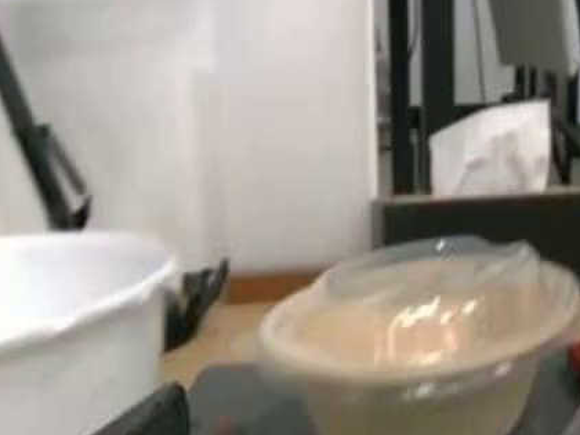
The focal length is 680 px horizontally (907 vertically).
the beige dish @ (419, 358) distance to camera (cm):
29.1
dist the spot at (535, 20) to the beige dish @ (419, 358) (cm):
120.0
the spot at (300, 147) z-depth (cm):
69.5
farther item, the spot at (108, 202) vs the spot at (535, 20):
spot at (535, 20)
